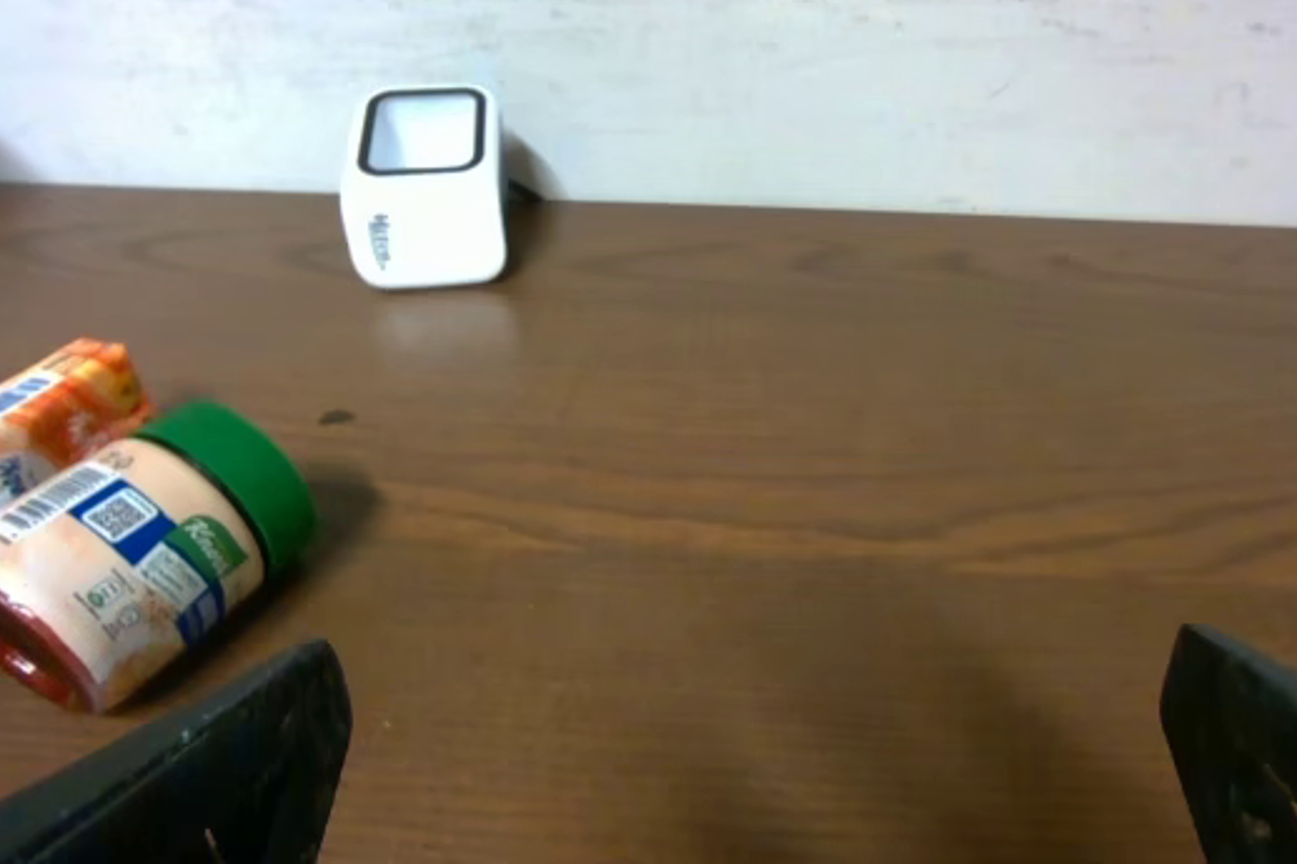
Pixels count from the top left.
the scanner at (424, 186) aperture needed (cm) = 8.8
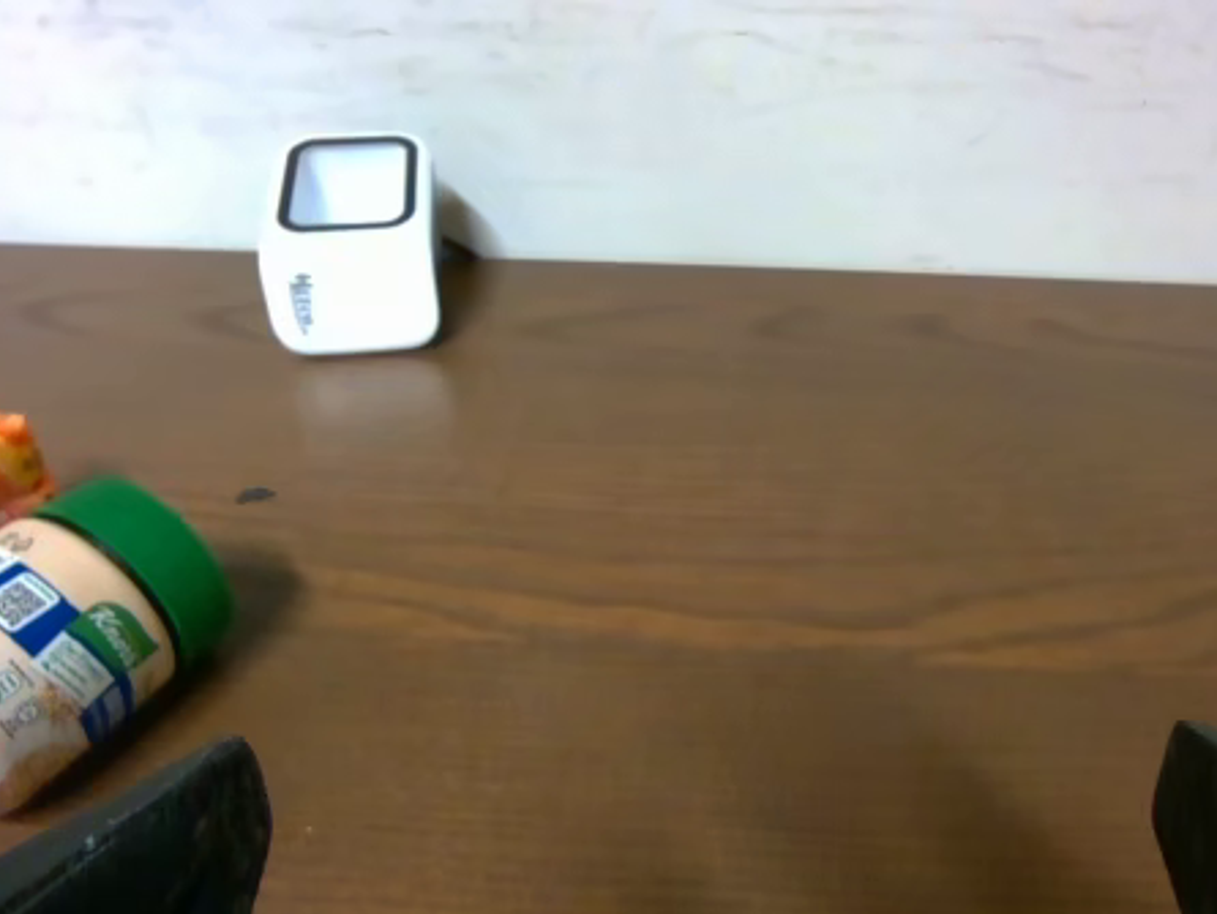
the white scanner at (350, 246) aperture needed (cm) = 8.9
